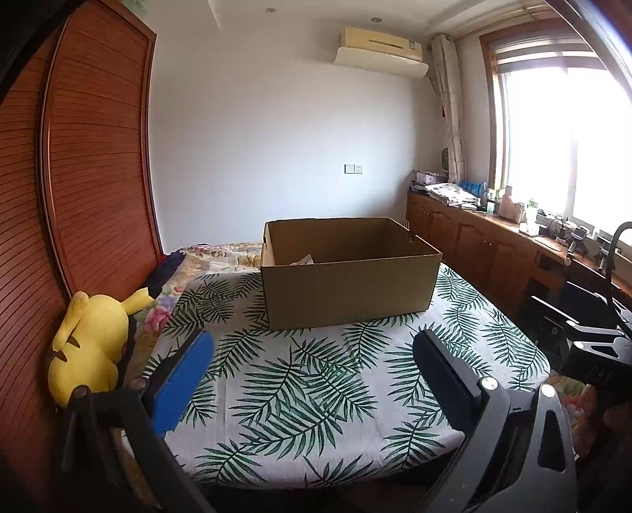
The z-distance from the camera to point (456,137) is 169 centimeters.
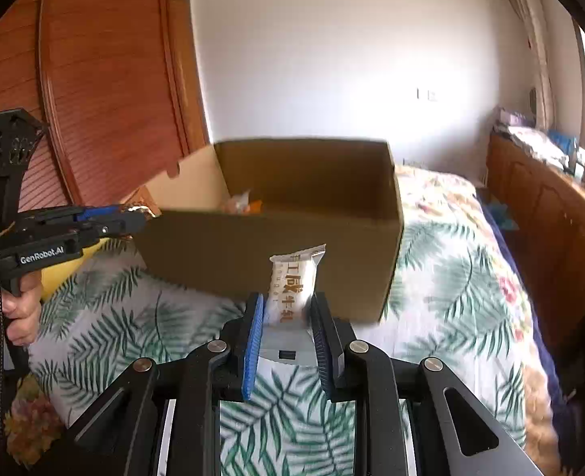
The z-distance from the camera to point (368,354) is 7 centimeters.
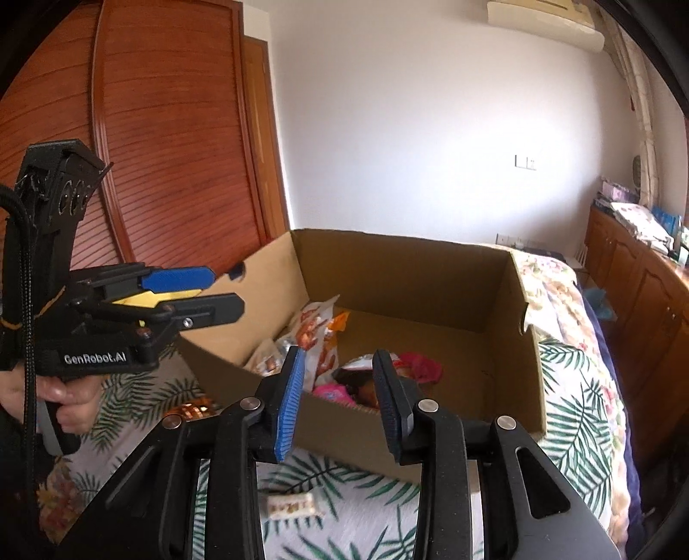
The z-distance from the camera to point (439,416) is 7 centimeters.
